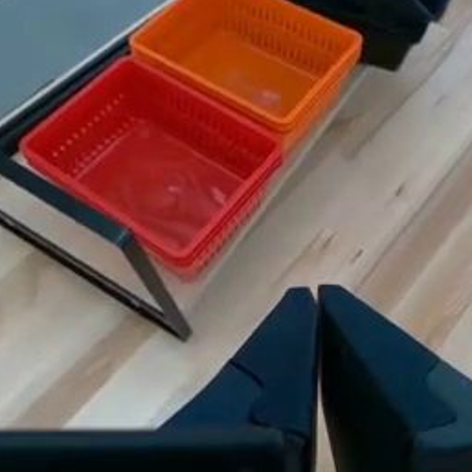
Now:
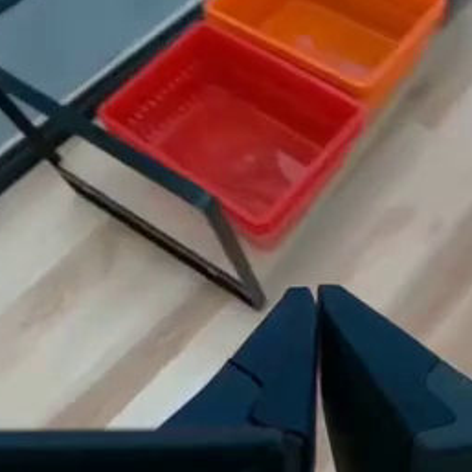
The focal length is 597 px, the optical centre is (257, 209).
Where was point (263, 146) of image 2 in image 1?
[187, 178]
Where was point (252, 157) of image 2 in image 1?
[176, 189]
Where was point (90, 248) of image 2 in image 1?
[15, 280]
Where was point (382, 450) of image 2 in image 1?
on the gripper
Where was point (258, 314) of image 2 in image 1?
[183, 345]
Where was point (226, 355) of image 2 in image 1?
[152, 386]
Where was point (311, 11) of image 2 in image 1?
[236, 47]
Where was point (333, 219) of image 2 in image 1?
[258, 249]
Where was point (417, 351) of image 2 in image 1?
on the gripper
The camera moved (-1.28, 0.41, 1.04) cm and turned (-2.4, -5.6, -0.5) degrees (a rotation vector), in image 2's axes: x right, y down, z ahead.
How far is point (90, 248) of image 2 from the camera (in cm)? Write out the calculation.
Match in image 1: (15, 280)
Lens distortion: small
Without the rotation = (15, 280) rotated by (2.4, 5.6, 0.5) degrees = (81, 251)
Parallax in x = 81 − 90 = -9 px, too small to triangulate
Estimated depth ≈ 49.6 cm
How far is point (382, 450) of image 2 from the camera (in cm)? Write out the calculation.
Match in image 1: it moves with the camera, so can't triangulate
Estimated depth ≈ 6.7 cm
